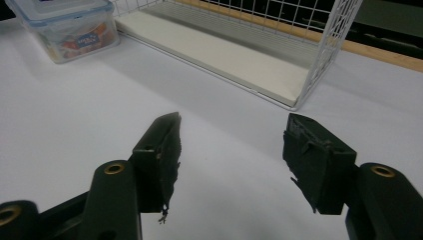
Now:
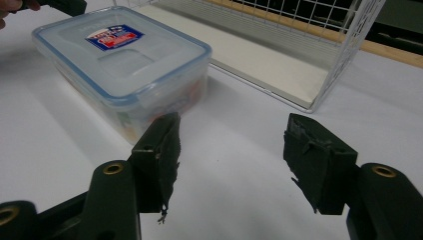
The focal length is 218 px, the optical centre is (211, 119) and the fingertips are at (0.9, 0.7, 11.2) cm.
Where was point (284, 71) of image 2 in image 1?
[269, 71]
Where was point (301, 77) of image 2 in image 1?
[285, 77]
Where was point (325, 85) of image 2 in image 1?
[308, 84]
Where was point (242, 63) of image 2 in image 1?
[229, 65]
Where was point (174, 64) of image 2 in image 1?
[165, 66]
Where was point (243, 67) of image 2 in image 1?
[230, 69]
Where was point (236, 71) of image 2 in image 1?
[223, 72]
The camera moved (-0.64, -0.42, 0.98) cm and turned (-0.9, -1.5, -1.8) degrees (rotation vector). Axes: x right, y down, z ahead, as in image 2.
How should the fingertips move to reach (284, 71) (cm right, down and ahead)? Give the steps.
Same point in image 1: (269, 71)
Lens distortion: small
Without the rotation = (269, 71) rotated by (0.9, 1.5, 1.8) degrees = (277, 69)
Parallax in x = 277 − 284 = -7 px, too small to triangulate
Estimated depth ≈ 30.1 cm
Right of the camera = (x − centre x) × depth ÷ focal length = (284 − 211) × 30.1 ÷ 218 = 10.1 cm
Down from the camera = (y − centre y) × depth ÷ focal length = (71 − 119) × 30.1 ÷ 218 = -6.6 cm
From the fingertips = (right, down, depth) − fingertips = (10.1, -6.6, 30.1) − (0.9, 0.7, 11.2) = (9.2, -7.3, 18.9) cm
Between the fingers? no
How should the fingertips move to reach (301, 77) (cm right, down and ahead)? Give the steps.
Same point in image 1: (285, 77)
Lens distortion: small
Without the rotation = (285, 77) rotated by (0.9, 1.5, 1.8) degrees = (293, 75)
Parallax in x = 293 − 301 = -8 px, too small to triangulate
Estimated depth ≈ 29.2 cm
Right of the camera ≈ 12.2 cm
Down from the camera ≈ -5.7 cm
From the fingertips = (right, down, depth) − fingertips = (12.2, -5.7, 29.2) − (0.9, 0.7, 11.2) = (11.3, -6.4, 18.0) cm
Between the fingers? no
